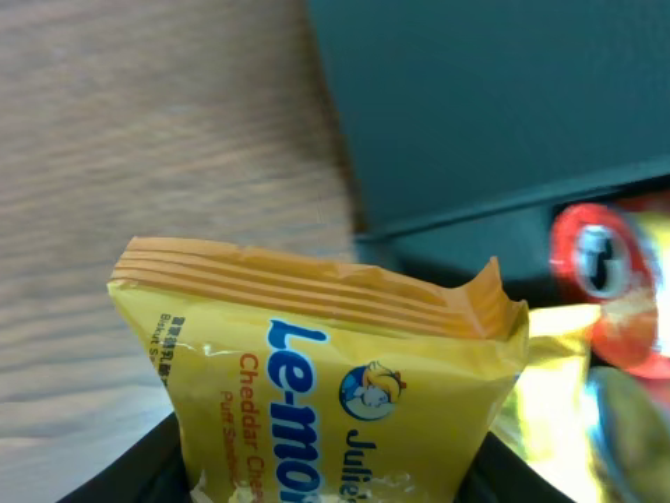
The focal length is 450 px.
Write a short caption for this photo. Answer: A close-up of a snack packet in a gripper, with a dark box and other colourful items blurred behind it.
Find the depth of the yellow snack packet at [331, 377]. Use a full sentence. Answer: The z-distance from the camera to the yellow snack packet at [331, 377] is 6 centimetres.
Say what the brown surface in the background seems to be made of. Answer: Wood, or a wood-look material
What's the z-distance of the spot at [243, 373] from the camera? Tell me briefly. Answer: The scene depth at the spot at [243, 373] is 6 centimetres.
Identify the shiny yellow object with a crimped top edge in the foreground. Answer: It is a packet of Julie's Le-mond puff sandwich biscuits.
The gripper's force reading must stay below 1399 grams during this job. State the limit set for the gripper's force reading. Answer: The gripper's force reading must stay below 1399 grams.
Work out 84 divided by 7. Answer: It is 12
